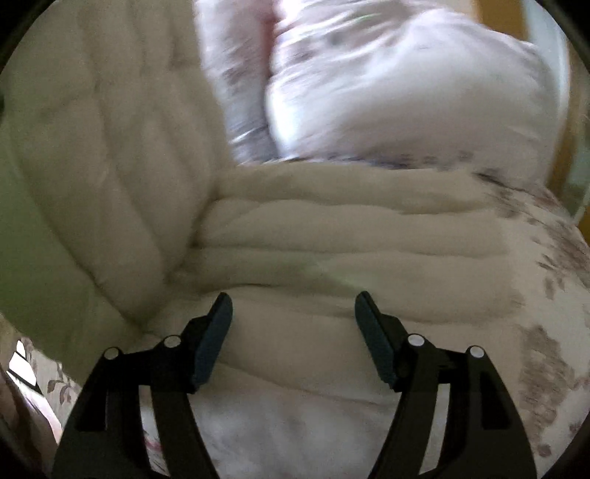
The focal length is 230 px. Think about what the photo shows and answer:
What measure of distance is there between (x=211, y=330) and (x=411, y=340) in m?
0.08

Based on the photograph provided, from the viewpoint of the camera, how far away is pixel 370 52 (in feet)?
0.77

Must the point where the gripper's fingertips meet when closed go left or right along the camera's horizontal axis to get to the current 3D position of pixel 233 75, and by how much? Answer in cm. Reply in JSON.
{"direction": "left", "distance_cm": 10.1}

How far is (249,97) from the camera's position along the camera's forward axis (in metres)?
0.33

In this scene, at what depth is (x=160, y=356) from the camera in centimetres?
6.0

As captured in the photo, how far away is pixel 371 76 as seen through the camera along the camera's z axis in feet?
0.81

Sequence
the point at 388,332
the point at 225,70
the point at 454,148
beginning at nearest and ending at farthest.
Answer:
the point at 388,332 < the point at 454,148 < the point at 225,70

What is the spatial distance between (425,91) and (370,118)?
97mm

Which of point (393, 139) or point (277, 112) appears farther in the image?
point (277, 112)

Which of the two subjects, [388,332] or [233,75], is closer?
[388,332]

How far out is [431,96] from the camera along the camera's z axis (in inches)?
8.78

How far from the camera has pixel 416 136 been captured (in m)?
0.27

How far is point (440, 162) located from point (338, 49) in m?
0.23

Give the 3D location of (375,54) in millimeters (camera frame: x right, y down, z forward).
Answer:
(121, -273, 233)

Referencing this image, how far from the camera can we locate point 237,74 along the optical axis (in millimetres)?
301

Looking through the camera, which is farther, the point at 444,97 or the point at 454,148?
the point at 454,148

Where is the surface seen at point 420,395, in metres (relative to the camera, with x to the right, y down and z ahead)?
(0.036, 0.044, 0.045)

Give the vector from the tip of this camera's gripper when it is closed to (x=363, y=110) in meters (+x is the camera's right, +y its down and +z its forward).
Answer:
(0.097, -0.217, 0.140)

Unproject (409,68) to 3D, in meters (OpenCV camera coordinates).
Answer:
(0.164, -0.240, 0.218)

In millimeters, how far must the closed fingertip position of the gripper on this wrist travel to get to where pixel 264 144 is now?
312

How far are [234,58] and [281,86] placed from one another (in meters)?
0.10

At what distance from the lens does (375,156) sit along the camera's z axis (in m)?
0.30

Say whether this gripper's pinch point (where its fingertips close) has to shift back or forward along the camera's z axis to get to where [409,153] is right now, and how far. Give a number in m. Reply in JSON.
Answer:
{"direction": "forward", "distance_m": 0.158}

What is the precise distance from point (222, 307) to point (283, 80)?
34.9cm

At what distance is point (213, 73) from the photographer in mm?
296

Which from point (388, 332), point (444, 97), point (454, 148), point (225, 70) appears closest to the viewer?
point (388, 332)

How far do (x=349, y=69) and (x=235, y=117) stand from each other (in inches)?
7.87
